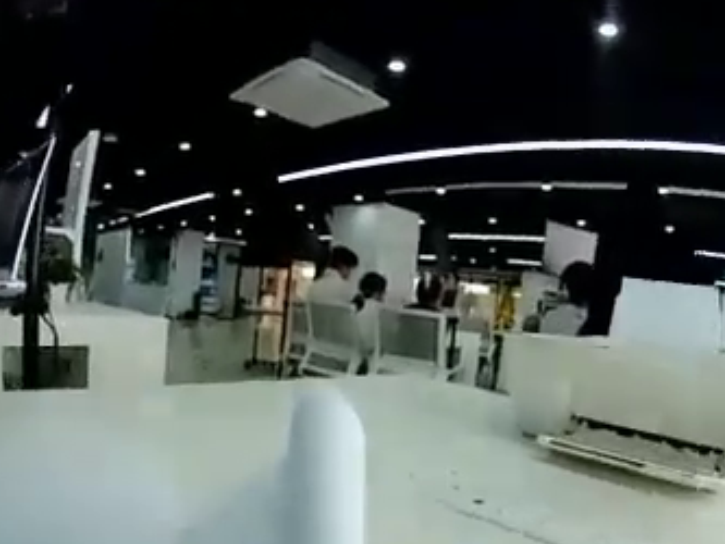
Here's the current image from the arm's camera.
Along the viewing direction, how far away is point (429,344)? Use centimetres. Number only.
262.5
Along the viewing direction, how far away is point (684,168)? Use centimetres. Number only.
402.5
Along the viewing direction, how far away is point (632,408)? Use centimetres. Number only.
52.4
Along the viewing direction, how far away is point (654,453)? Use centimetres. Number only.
47.5
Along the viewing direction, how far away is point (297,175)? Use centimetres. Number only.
539.8
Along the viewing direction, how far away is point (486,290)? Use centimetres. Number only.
569.3
